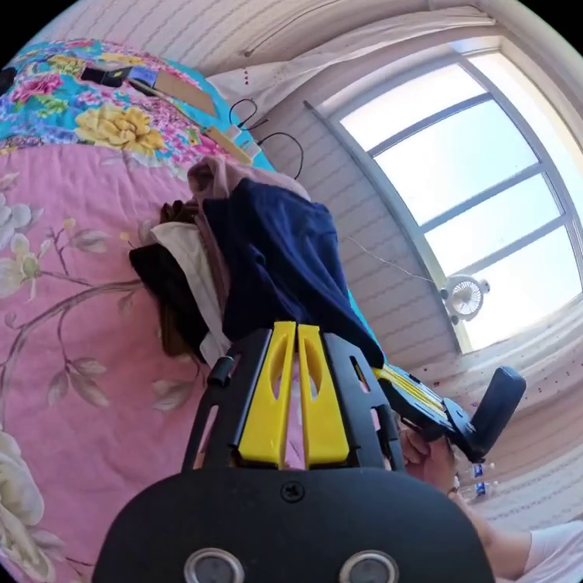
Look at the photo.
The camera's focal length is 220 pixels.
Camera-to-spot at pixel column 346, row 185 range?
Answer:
133.1 centimetres.
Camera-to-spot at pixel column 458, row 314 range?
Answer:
112.3 centimetres.
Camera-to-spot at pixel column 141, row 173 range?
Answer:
32.5 centimetres.
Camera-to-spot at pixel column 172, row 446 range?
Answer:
18.0 centimetres.
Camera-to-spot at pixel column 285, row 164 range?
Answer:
147.2 centimetres.
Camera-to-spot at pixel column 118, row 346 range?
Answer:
19.3 centimetres.
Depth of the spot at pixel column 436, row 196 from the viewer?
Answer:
123.4 centimetres.
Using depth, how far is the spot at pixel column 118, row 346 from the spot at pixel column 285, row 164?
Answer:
162.4 centimetres.
